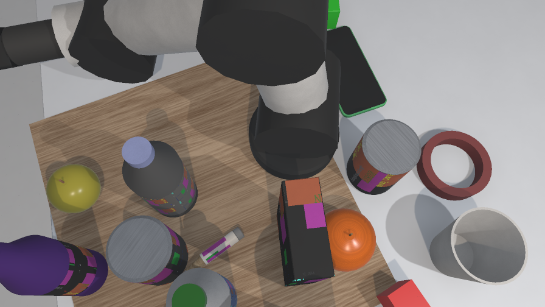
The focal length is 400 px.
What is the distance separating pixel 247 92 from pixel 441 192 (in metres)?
0.33

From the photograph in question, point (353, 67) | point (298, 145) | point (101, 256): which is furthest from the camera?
point (353, 67)

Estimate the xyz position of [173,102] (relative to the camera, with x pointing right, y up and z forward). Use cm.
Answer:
(-15.5, 8.1, 63.2)

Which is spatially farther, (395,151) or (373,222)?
(373,222)

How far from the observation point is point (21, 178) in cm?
141.1

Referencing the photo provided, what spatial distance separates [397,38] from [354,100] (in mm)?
149

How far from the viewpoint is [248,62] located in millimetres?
325

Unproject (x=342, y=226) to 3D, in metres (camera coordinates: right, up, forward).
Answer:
(0.087, -0.090, 0.497)

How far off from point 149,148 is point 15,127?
4.427 ft

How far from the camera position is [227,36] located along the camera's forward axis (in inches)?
11.63

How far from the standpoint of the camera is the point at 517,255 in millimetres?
478

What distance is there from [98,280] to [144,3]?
347mm

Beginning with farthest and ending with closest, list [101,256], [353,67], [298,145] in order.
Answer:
[353,67] > [101,256] > [298,145]

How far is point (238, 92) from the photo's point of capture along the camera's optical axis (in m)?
0.64

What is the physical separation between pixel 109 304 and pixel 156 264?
0.15m

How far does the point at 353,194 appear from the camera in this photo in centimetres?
59.0

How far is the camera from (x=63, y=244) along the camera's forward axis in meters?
0.44

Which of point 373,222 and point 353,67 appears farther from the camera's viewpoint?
point 353,67

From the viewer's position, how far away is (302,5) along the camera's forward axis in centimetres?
27.7

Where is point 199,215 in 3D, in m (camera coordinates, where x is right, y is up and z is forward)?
(-0.104, -0.088, 0.572)

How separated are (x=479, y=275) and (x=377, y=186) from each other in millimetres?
169

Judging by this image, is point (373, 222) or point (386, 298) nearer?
point (386, 298)

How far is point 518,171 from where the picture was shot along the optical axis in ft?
1.99
